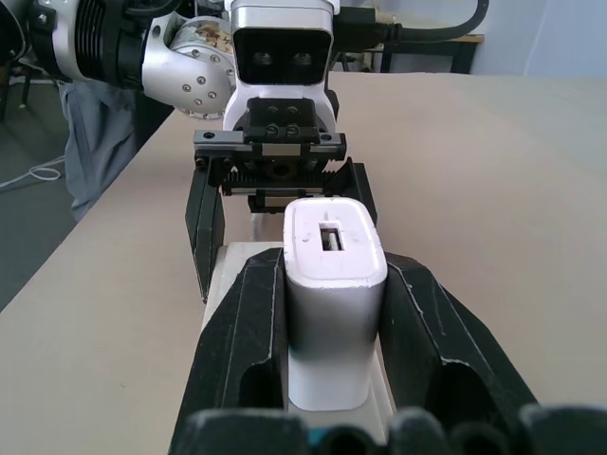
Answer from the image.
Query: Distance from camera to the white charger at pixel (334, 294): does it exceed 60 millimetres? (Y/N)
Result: Y.
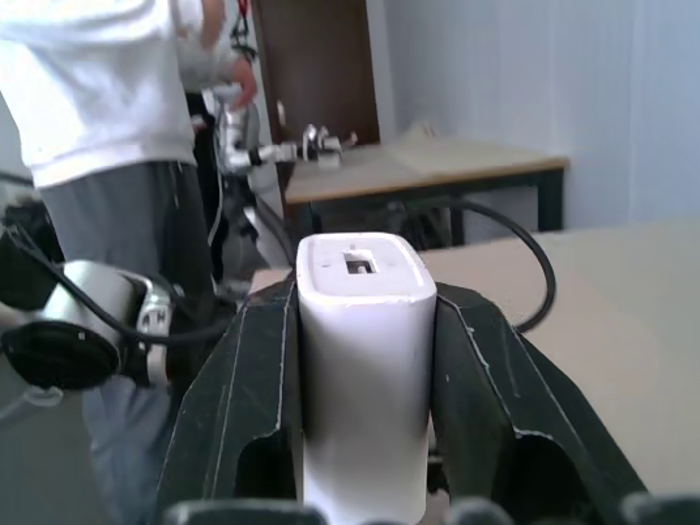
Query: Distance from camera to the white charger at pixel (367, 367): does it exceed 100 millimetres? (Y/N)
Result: N.
